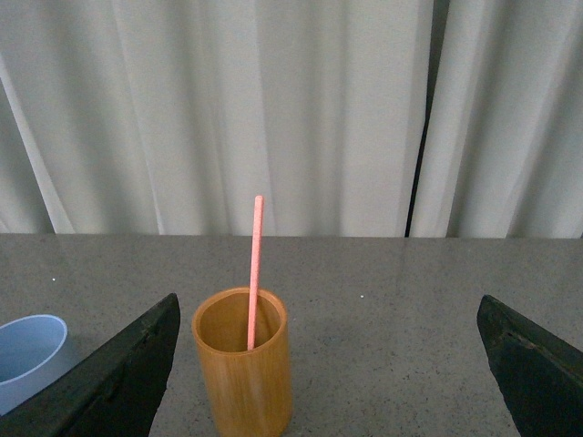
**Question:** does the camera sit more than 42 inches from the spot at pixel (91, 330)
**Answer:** nope

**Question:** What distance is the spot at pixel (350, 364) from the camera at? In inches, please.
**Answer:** 16.3

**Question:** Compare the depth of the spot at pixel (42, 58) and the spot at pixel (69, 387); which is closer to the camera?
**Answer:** spot at pixel (69, 387)

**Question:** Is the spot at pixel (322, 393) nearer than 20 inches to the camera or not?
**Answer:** yep

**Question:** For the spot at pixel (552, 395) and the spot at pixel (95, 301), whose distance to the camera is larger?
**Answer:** spot at pixel (95, 301)

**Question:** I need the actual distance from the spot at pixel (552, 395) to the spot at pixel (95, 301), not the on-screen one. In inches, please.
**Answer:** 22.1

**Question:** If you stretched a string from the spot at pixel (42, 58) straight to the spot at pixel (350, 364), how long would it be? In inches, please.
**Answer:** 23.7

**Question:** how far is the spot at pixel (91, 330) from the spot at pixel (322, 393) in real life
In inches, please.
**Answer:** 12.1

